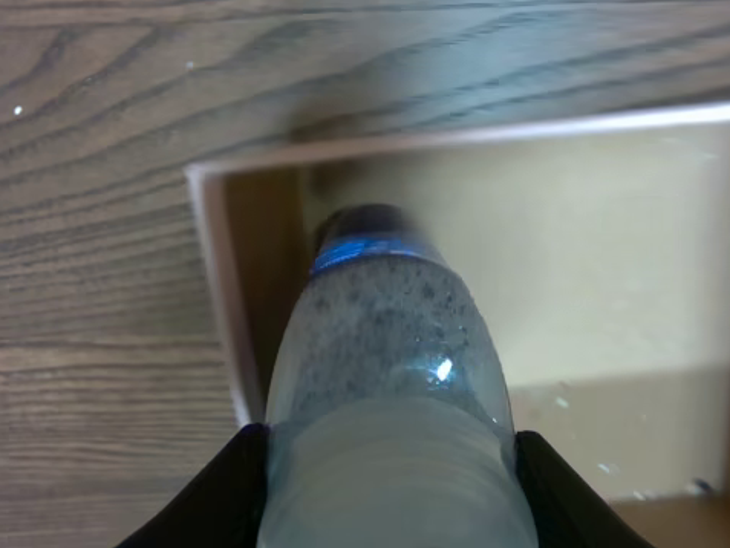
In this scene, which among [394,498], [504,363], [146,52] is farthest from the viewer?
[504,363]

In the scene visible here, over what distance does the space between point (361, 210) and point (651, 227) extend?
4.61 inches

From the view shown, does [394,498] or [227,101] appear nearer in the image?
[394,498]

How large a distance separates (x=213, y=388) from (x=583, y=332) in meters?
0.163

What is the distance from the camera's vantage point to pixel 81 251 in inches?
8.21

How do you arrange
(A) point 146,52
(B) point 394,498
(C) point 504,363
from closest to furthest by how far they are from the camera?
(B) point 394,498 → (A) point 146,52 → (C) point 504,363

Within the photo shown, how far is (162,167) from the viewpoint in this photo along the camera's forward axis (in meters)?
0.197

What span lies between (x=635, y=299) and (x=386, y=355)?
16.2 centimetres

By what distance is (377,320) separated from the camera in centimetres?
9.0

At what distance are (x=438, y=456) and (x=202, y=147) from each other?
0.532 feet

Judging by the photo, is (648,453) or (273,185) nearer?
(273,185)

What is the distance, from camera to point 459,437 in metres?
0.074

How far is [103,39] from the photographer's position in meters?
0.186

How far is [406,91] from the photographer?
7.27 inches

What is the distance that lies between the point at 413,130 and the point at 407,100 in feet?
0.037

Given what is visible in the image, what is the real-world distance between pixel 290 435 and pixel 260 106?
14.3 centimetres

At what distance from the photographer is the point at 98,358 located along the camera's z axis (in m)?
0.222

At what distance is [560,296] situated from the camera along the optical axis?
0.665 ft

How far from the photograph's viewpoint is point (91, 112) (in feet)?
0.633

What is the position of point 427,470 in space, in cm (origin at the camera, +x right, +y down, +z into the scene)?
(0.9, 2.7, 6.7)

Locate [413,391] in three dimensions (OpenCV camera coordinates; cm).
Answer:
(0.8, 1.9, 7.9)

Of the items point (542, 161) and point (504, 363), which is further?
point (504, 363)

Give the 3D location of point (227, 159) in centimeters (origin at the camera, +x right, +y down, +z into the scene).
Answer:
(-5.2, -4.4, 19.5)
